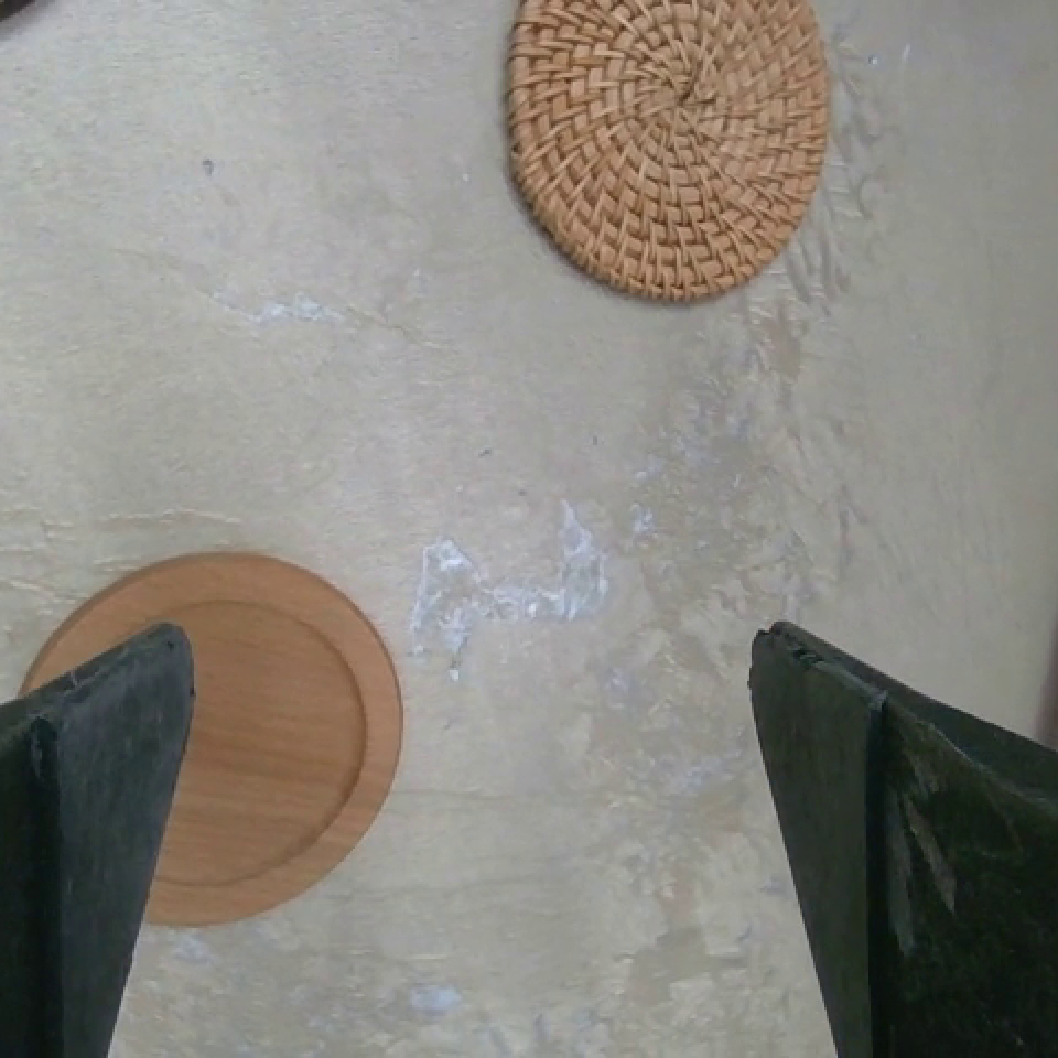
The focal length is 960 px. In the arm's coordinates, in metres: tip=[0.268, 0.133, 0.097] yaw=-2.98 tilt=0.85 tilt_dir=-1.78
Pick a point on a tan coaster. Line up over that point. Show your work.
Tan coaster: pixel (666, 89)
Where the gripper would land: (331, 564)
Gap right in the image ≈ 0.087 m
Gap up in the image ≈ 0.119 m
Image right, in the arm's axes = (cos(yaw), sin(yaw)) = (cos(-2.98), sin(-2.98)) = (-0.987, -0.161)
Image up, in the arm's axes = (-sin(yaw), cos(yaw)) = (0.161, -0.987)
Move = gap right · image right + gap up · image up = 0.087 · (-0.987, -0.161) + 0.119 · (0.161, -0.987) = (-0.067, -0.131) m
Goal = tip + move = (0.268, 0.133) + (-0.067, -0.131) = (0.201, 0.002) m
Distance to move = √((-0.067)² + (-0.131)²) = 0.147 m
Already lined up (within 0.02 m)? 0.147 ≥ 0.02, so no
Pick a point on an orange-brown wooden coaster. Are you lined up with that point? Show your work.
Orange-brown wooden coaster: pixel (296, 726)
Where the gripper would land: (331, 564)
Gap right in the image ≈ -0.010 m
Gap up in the image ≈ -0.040 m
Image right, in the arm's axes = (cos(yaw), sin(yaw)) = (cos(-2.98), sin(-2.98)) = (-0.987, -0.161)
Image up, in the arm's axes = (-sin(yaw), cos(yaw)) = (0.161, -0.987)
Move = gap right · image right + gap up · image up = -0.010 · (-0.987, -0.161) + (-0.040) · (0.161, -0.987) = (0.003, 0.041) m
Goal = tip + move = (0.268, 0.133) + (0.003, 0.041) = (0.271, 0.174) m
Distance to move = √(0.003² + 0.041²) = 0.041 m
Lined up (within 0.02 m)? 0.041 ≥ 0.02, so no
